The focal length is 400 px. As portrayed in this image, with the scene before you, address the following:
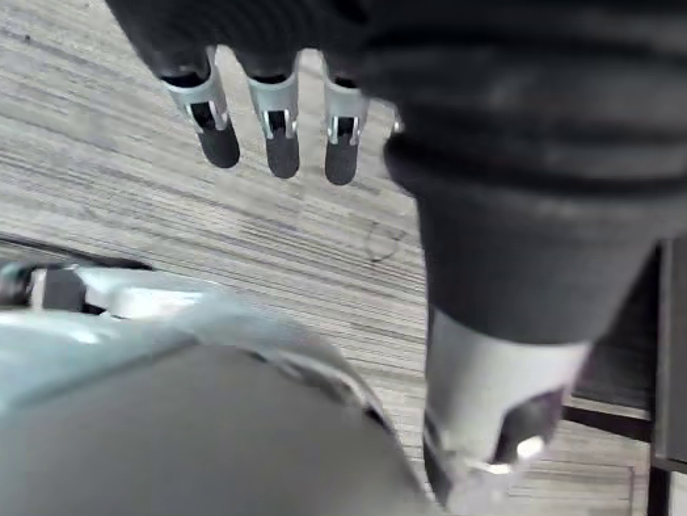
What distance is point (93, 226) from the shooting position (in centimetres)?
47.6

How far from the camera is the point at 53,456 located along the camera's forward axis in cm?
8.8

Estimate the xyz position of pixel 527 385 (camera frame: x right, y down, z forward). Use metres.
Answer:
(0.029, 0.020, 0.065)

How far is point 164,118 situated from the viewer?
1.712 ft

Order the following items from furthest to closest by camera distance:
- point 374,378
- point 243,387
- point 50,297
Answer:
point 374,378 > point 50,297 > point 243,387

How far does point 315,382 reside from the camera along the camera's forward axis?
13.7 cm

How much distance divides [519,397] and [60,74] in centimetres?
60.7

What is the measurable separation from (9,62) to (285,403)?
0.571 m

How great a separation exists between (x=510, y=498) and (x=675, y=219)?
2.844ft

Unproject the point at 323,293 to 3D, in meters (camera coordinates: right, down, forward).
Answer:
(-0.032, 0.053, 0.603)

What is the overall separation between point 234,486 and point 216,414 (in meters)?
0.022

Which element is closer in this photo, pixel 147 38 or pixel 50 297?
pixel 147 38

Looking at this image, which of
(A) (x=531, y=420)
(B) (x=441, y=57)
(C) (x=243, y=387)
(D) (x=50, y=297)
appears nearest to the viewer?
(B) (x=441, y=57)

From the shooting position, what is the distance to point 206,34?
0.234ft

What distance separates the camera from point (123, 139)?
0.498 m

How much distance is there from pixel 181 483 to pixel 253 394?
35 mm

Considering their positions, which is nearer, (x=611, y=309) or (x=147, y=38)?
(x=611, y=309)

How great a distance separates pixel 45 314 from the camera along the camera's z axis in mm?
187

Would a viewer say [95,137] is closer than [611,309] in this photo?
No

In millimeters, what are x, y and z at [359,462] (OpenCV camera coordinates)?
(5, 58, 115)

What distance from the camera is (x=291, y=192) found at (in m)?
0.595

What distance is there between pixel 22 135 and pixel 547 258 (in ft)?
1.923

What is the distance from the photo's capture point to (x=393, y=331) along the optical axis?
653 millimetres
